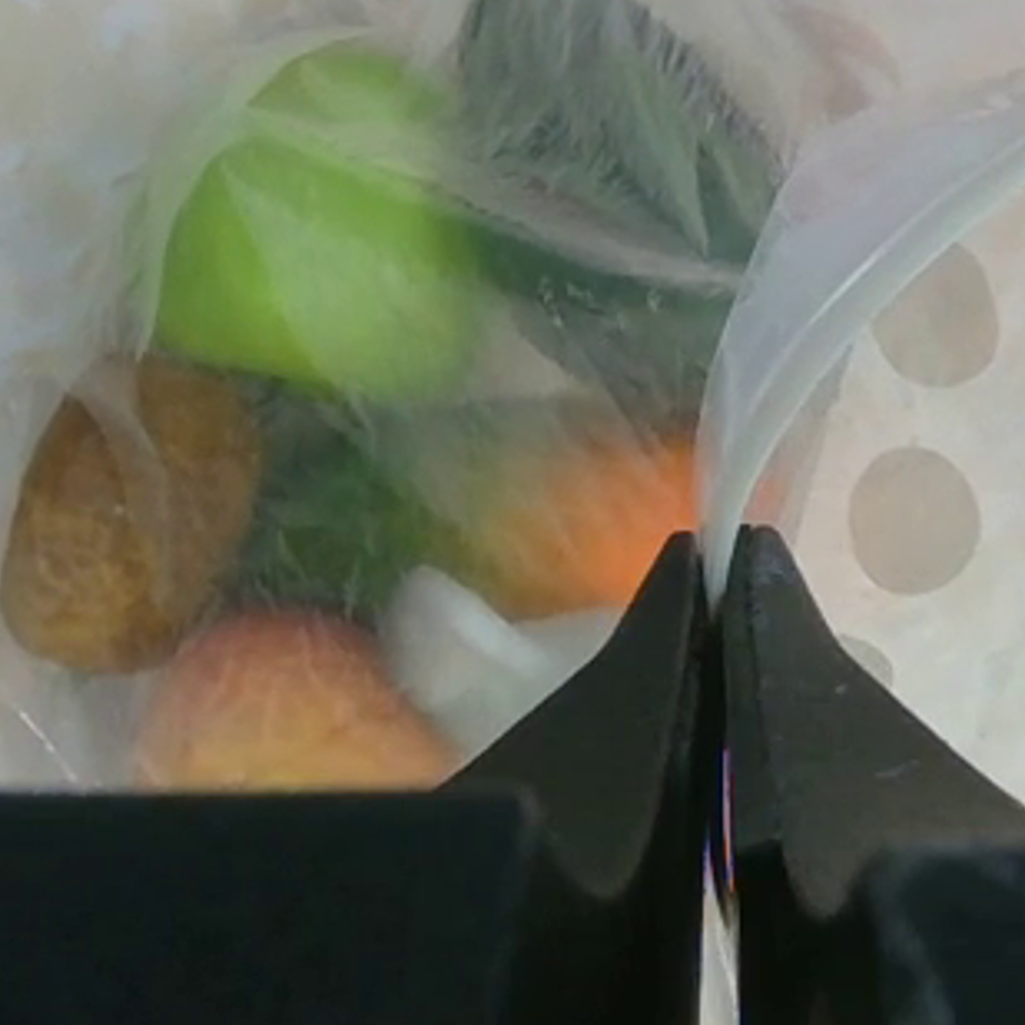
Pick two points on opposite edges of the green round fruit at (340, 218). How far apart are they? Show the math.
True size: about 5.5 cm
Edge pixels: (192, 184), (473, 250)
Size in the image = sqrt((473 - 192)^2 + (250 - 184)^2) = 289 px
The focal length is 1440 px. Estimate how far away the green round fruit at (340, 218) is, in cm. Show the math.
Depth = focal length * true size / size in the image = 1440 * 5.5 / 289 = 27.4 cm
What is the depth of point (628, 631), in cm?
11.3
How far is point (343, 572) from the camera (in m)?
0.27
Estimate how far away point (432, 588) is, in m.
0.27
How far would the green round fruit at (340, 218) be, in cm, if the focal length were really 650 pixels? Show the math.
Depth = focal length * true size / size in the image = 650 * 5.5 / 289 = 12.4 cm
